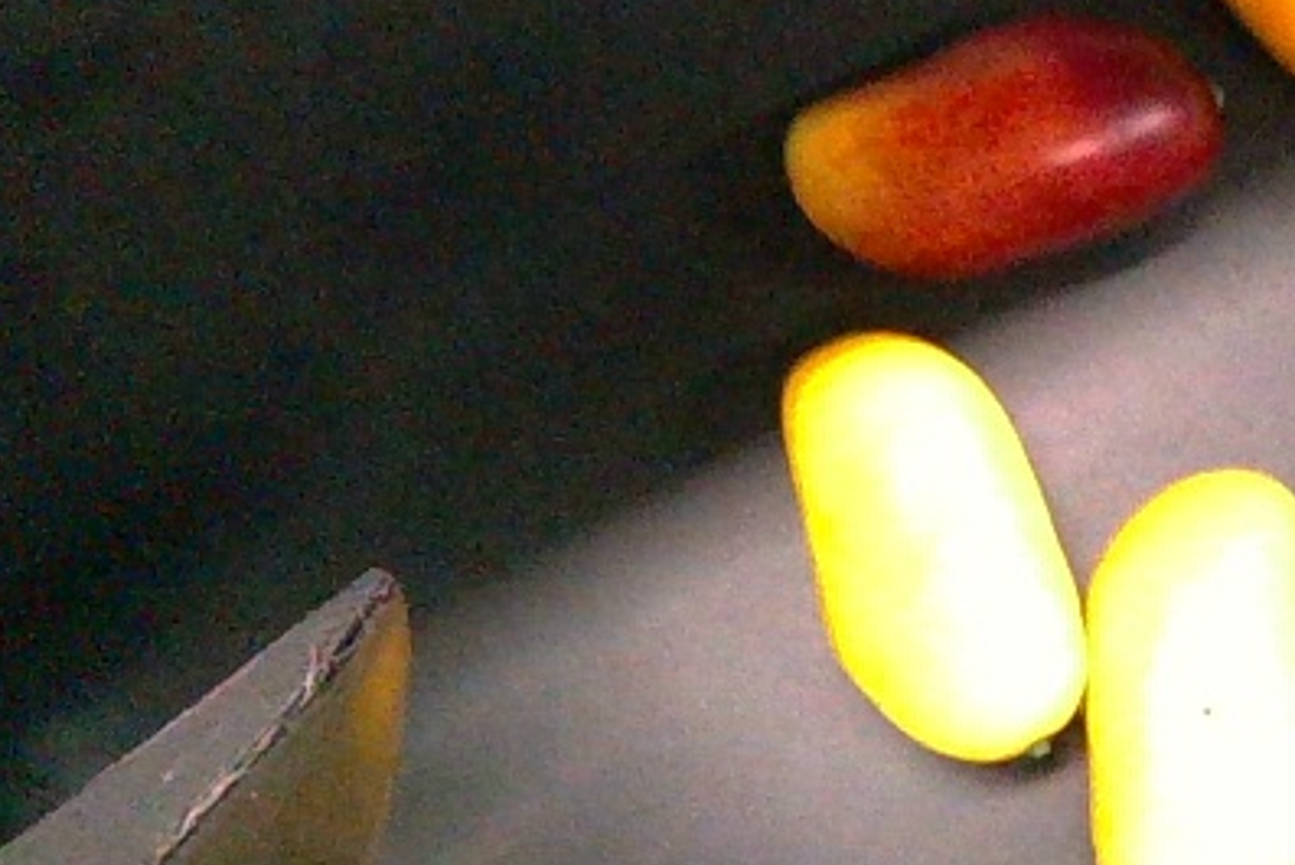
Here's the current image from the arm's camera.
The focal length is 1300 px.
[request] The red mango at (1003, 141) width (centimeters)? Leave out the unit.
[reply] 6.6
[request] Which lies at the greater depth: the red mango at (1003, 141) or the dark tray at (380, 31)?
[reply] dark tray
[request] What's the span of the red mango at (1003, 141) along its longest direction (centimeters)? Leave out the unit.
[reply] 11.9
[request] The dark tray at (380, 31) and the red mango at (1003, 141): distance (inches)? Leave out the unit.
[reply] 9.1
